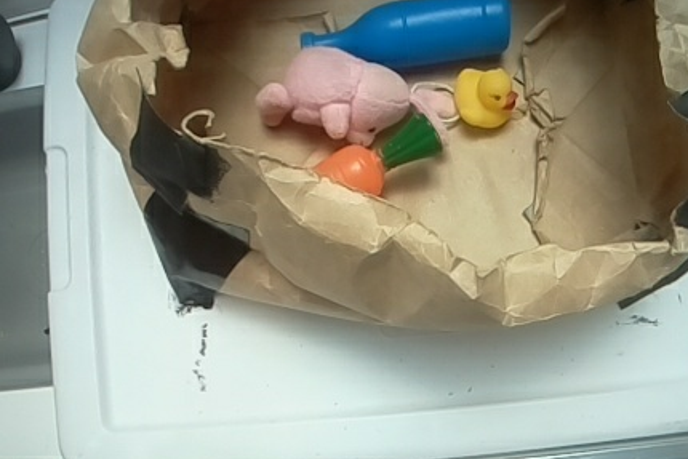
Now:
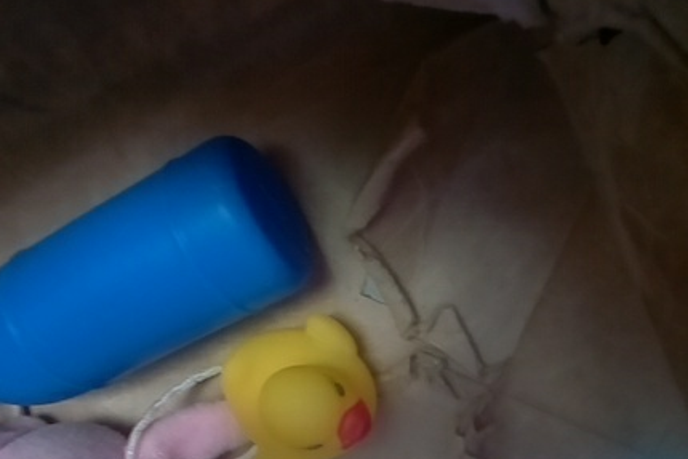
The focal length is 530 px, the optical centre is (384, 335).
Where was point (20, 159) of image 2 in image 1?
out of view
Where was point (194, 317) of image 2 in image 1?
[466, 40]
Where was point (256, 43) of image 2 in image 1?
out of view
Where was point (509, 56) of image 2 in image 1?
[596, 9]
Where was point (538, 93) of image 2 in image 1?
[602, 25]
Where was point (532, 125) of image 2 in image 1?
[597, 35]
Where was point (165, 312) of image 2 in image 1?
[459, 33]
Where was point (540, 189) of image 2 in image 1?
[594, 58]
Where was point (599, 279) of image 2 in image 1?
[608, 98]
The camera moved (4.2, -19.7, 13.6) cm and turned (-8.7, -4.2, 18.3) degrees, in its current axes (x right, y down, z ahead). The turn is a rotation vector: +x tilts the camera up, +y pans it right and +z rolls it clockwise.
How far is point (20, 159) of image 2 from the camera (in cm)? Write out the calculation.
Match in image 1: out of view, so can't triangulate
Estimated depth ≈ 11.9 cm
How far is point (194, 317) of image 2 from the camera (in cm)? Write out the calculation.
Match in image 1: (466, 40)
Lens distortion: too large to triangulate
Estimated depth ≈ 10.3 cm
